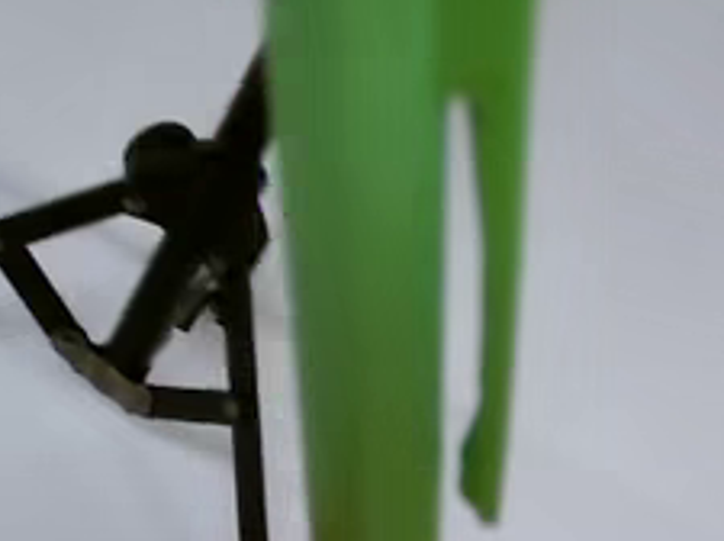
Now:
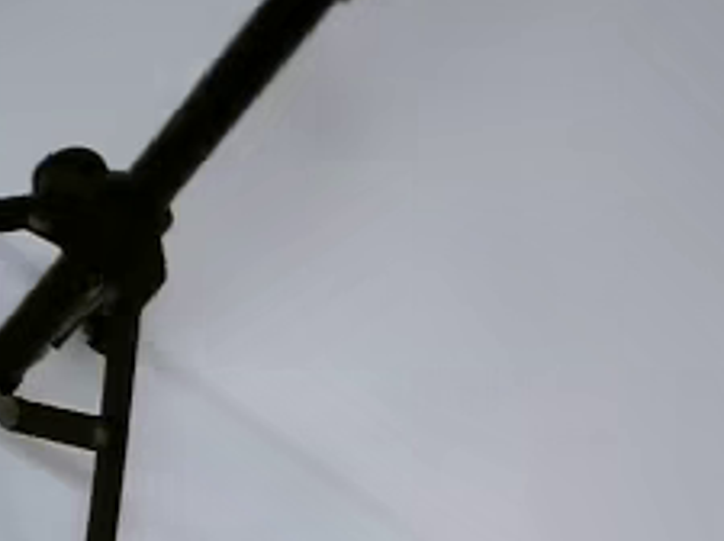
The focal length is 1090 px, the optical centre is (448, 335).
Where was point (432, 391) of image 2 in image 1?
[570, 317]
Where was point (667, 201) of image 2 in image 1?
out of view
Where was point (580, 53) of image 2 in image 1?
out of view
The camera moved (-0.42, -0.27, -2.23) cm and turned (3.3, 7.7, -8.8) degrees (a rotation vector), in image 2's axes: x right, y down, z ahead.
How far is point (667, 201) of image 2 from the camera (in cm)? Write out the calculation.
Same point in image 1: out of view, so can't triangulate
Depth by eye ≈ 41.7 cm
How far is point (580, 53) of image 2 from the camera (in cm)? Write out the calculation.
Same point in image 1: out of view, so can't triangulate
Depth by eye ≈ 39.1 cm
